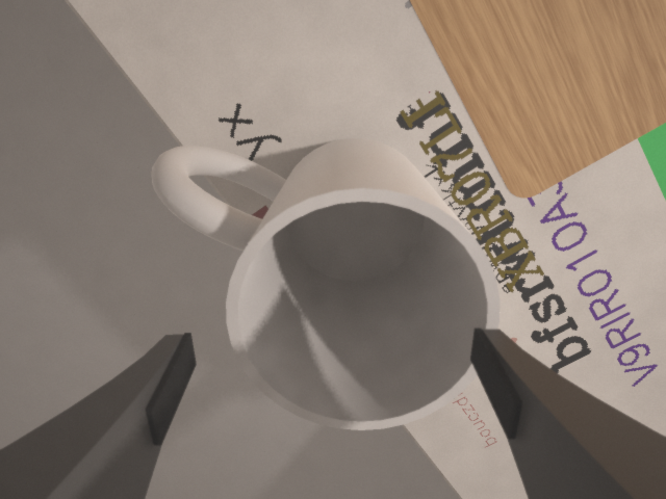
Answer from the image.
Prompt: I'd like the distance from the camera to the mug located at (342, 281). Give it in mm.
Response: It's 206 mm away.

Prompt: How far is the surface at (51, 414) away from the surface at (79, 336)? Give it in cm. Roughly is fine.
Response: 28 cm or so.

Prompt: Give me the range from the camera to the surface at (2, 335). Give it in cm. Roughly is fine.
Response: Close to 111 cm.

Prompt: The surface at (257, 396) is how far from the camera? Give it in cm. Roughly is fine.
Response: Its depth is about 116 cm.

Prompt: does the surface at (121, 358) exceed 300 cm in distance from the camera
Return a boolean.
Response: false

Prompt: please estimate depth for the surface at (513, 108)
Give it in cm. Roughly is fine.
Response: It's 18 cm away.

